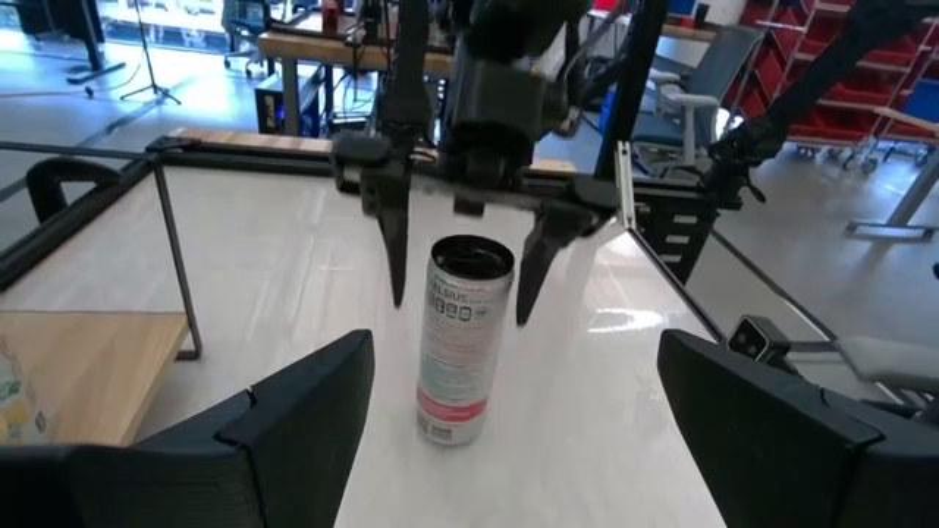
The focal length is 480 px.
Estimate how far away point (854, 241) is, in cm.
304.5
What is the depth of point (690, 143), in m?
3.275
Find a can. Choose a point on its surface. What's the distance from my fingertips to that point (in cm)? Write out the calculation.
Where the fingertips would meet: at (517, 351), depth ≈ 11.0 cm
Can: at (471, 266), depth ≈ 29.4 cm
Ahead = object depth - fingertip depth = 29.4 - 11.0 = 18.4 cm
Right of the fingertips ≈ -1.1 cm
Down from the fingertips ≈ -2.0 cm
Straight-line distance = √(ahead² + right² + down²) = √(18.4² + (-1.1)² + (-2.0)²) = 18.5 cm
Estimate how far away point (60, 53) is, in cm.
363.4
